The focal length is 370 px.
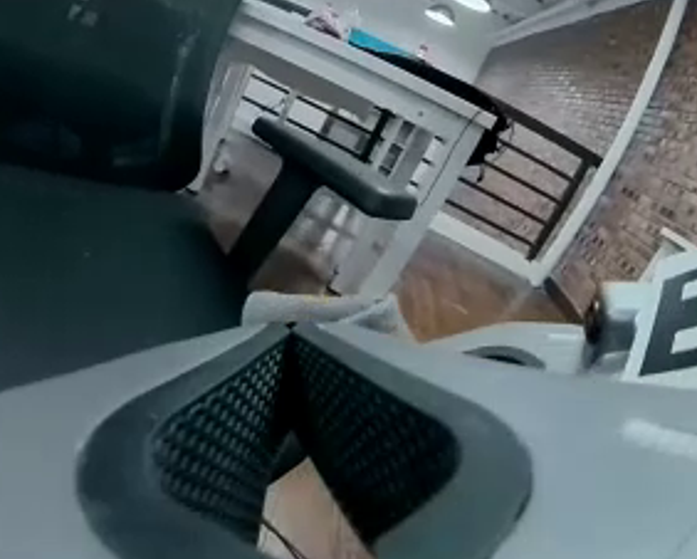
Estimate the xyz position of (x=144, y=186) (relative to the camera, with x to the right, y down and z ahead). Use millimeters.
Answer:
(-325, -133, 526)

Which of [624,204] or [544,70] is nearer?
[624,204]

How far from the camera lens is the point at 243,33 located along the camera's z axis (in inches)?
22.44

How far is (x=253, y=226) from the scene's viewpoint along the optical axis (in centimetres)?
46.2

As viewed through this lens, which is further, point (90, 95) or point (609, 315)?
point (90, 95)

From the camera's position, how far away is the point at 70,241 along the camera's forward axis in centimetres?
33.2

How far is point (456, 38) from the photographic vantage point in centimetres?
472.8

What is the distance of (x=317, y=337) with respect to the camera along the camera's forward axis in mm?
110

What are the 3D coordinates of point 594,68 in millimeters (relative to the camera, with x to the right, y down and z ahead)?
(2345, -1706, 2799)

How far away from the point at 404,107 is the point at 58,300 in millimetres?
595

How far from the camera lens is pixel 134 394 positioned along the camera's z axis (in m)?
0.075

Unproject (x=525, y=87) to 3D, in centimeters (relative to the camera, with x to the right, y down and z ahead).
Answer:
(226.4, -216.6, 402.6)

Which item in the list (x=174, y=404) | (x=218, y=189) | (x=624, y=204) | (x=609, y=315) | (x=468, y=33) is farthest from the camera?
(x=468, y=33)

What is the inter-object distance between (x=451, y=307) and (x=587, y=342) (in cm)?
165.9

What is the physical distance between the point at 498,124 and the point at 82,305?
65.3 centimetres

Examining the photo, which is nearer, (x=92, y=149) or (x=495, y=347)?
(x=495, y=347)

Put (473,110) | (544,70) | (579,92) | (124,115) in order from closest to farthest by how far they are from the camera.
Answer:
(124,115), (473,110), (579,92), (544,70)

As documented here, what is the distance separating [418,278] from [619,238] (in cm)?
134.9

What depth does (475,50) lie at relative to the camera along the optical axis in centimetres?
485.7

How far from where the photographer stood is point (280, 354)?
0.110m

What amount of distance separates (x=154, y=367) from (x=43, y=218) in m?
0.385

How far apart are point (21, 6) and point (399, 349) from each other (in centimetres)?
58.5

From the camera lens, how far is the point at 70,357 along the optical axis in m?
0.246
